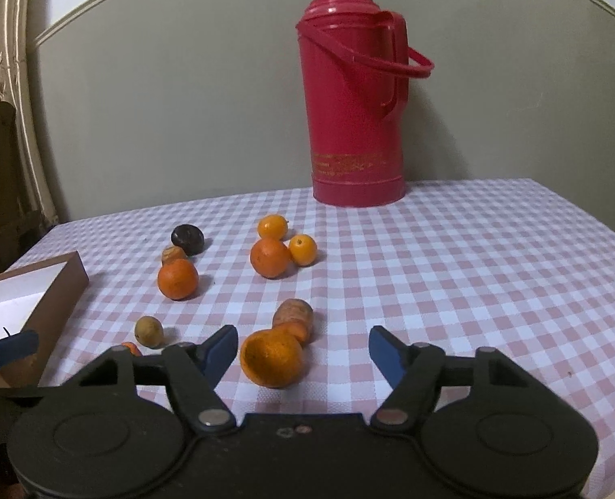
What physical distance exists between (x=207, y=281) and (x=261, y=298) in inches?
2.76

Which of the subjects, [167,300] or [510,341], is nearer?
[510,341]

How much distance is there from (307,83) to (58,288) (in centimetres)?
41.2

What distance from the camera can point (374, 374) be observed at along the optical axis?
0.174 metres

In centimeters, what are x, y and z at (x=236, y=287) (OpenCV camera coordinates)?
(-6.7, 3.6, 27.8)

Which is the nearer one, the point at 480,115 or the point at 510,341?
the point at 510,341

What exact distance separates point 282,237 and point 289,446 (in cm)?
31.8

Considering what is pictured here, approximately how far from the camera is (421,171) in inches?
20.95

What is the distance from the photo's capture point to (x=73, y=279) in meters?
0.274

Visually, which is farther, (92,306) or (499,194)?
(499,194)

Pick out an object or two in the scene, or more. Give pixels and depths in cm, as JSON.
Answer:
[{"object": "brownish round fruit", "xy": [149, 332], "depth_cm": 19.9}, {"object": "dark fruit", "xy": [187, 238], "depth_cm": 33.8}, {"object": "pink checked cloth", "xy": [473, 269], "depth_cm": 26.0}, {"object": "red flask", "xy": [353, 103], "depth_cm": 35.9}]

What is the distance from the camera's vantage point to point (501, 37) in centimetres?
38.5

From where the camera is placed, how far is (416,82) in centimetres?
45.6

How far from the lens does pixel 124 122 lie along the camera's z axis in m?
0.514

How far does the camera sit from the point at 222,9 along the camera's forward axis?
0.410 meters

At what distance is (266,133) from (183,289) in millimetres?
363

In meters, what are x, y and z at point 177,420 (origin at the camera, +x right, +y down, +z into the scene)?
(-0.027, 0.035, 0.051)

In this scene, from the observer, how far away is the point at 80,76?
45.8cm
